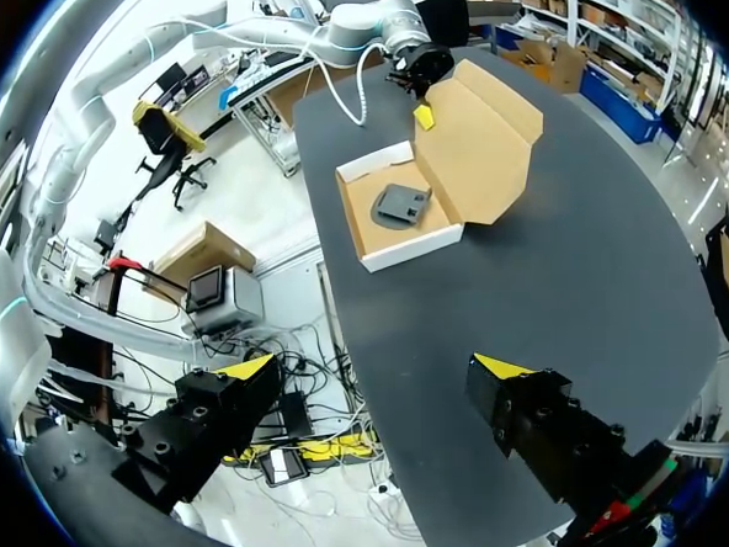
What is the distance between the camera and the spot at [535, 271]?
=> Its depth is about 30.1 centimeters.
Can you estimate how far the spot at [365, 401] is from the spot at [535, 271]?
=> Best guess: 28.8 centimeters.
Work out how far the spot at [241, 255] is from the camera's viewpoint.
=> Roughly 135.8 centimeters from the viewpoint.
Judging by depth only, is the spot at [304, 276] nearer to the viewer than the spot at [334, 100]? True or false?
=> False
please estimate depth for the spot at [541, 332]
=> About 27.0 centimeters from the camera.
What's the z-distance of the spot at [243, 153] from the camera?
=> Its depth is about 214.0 centimeters.
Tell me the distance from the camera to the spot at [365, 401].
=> About 30.9 centimeters.
